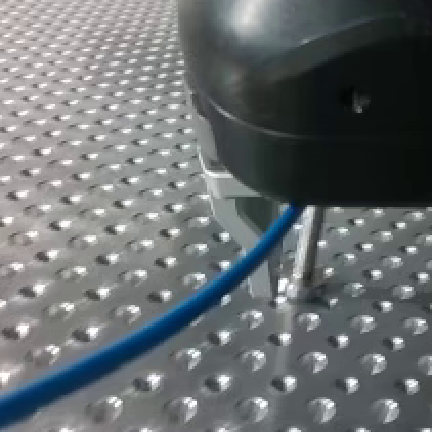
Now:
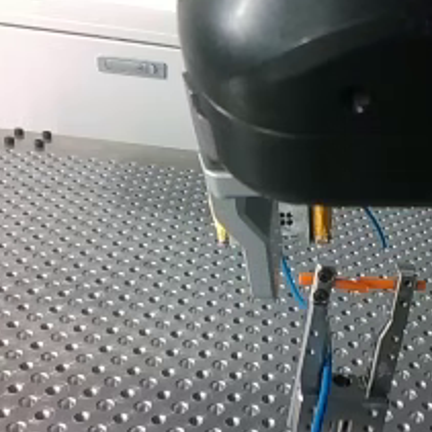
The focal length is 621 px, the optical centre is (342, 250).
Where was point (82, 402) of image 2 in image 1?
[51, 124]
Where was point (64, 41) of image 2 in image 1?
out of view
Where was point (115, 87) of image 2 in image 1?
out of view
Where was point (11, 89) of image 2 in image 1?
out of view
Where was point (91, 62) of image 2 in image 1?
out of view
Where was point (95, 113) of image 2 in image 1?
out of view
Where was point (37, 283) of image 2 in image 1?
out of view
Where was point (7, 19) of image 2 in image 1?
out of view
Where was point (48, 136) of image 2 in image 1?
out of view
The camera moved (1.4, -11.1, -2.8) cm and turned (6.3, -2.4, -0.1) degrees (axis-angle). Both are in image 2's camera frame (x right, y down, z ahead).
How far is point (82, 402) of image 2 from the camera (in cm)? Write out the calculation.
In image 1: (51, 124)
Lens distortion: small
Without the rotation = (51, 124) rotated by (-6.3, 2.4, 0.1) degrees = (87, 195)
Disparity in y = 195 - 402 = -207 px
Pixels from centre = 195 - 250 = -55 px
Depth = (focal length * move down - pixels from centre * move ahead) / disparity = (621 * (-11.1) - (-55) * (-2.8)) / (-207) = (-6893.1 - 154) / (-207) = -7047.1 / (-207) = 34.0 cm
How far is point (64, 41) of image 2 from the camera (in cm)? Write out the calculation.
In image 1: out of view, so can't triangulate
Estimated depth: about 100.2 cm
